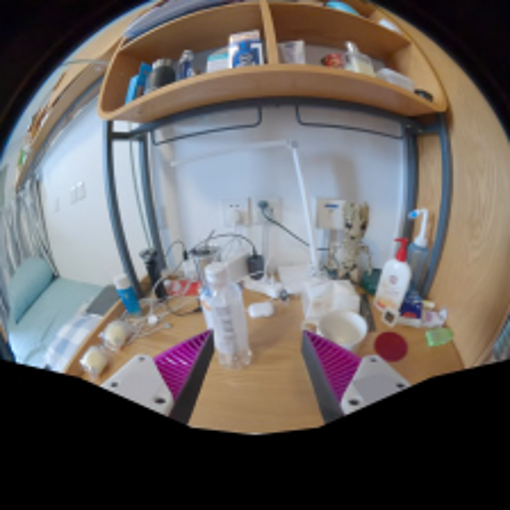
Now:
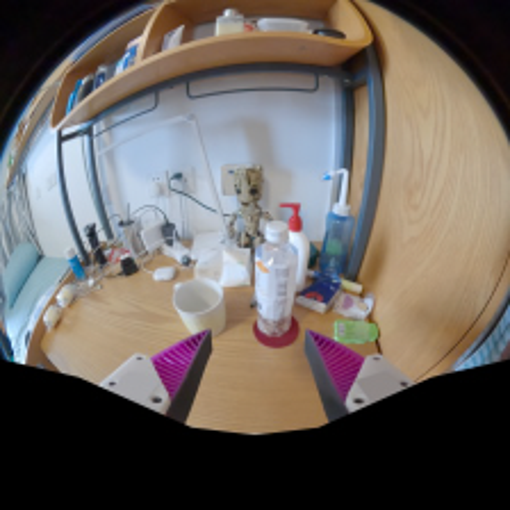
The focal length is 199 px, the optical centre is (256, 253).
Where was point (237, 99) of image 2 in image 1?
[327, 133]
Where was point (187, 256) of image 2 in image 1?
[284, 290]
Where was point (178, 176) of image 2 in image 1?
[263, 205]
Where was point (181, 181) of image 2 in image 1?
[267, 210]
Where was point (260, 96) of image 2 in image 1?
[346, 134]
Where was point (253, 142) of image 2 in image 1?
[341, 178]
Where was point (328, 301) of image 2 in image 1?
[420, 317]
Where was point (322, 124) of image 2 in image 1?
[393, 165]
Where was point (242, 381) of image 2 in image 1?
hidden
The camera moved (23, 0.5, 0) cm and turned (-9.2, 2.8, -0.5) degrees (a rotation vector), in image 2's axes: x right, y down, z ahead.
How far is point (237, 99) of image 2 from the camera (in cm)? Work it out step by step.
Match in image 1: (327, 133)
Lens distortion: too large to triangulate
Depth by eye: about 40.8 cm
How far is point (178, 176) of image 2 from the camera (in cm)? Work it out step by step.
Match in image 1: (263, 205)
Lens distortion: too large to triangulate
Depth by eye: about 52.8 cm
